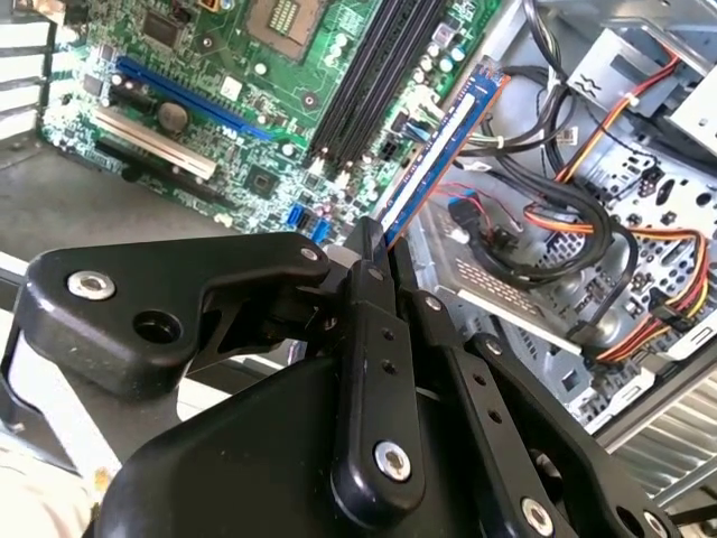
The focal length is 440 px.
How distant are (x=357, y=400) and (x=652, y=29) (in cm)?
24.4

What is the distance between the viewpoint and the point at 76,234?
274 mm

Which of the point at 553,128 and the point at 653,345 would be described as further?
the point at 553,128

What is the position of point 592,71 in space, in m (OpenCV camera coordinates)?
(0.141, -0.118, 0.263)

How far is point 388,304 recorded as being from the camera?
10.8cm

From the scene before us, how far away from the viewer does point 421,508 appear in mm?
66

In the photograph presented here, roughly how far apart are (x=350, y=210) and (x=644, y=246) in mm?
207

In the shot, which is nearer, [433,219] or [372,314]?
[372,314]

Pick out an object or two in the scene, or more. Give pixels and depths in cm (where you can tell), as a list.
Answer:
- nearby cables [527,214]
- ram [439,147]: 14.2 cm

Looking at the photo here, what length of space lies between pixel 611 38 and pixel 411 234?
16.4 centimetres

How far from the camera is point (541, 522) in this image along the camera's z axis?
0.065m

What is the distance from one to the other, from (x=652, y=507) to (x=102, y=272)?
108 mm

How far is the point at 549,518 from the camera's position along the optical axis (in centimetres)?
6.6

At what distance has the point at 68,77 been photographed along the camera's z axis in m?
0.304

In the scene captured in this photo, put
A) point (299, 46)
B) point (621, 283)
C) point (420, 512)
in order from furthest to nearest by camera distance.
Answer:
point (299, 46) → point (621, 283) → point (420, 512)

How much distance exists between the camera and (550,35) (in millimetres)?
270

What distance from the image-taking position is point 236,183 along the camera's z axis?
34.1 cm

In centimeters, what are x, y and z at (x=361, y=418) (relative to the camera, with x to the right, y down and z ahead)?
(0.1, 2.3, 6.8)
